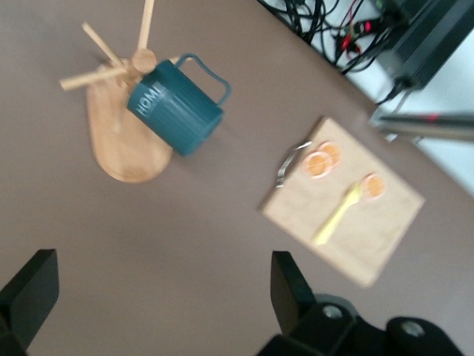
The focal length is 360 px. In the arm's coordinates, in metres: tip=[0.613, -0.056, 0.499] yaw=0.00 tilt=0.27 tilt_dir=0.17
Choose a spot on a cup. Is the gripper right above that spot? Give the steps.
Cup: pixel (175, 109)
Spot straight below the gripper: (109, 160)
Error right in the picture ≈ 0.064 m
Error up in the picture ≈ 0.081 m
Picture right, in the arm's axes = (cos(yaw), sin(yaw)) = (cos(0.00), sin(0.00)) = (1.000, 0.000)
Picture up, in the arm's axes = (-sin(yaw), cos(yaw)) = (0.000, 1.000)
Move = error right * picture right + error up * picture up = 0.064 * (1.000, 0.000) + 0.081 * (0.000, 1.000) = (0.064, 0.081) m
New position = tip + move = (0.613, -0.056) + (0.064, 0.081) = (0.677, 0.025) m
Distance to move = sqrt(0.064^2 + 0.081^2) = 0.103 m
Lined up (within 0.02 m)? 0.103 >= 0.02, so no
